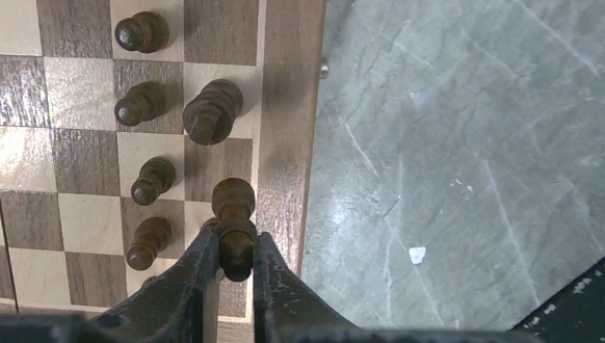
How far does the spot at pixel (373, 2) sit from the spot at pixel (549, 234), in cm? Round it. 15 cm
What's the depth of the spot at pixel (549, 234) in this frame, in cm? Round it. 24 cm
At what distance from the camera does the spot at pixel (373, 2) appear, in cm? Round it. 20 cm
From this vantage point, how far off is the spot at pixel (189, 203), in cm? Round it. 20 cm
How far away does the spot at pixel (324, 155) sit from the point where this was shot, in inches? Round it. 9 in
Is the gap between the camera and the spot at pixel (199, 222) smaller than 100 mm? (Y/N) N
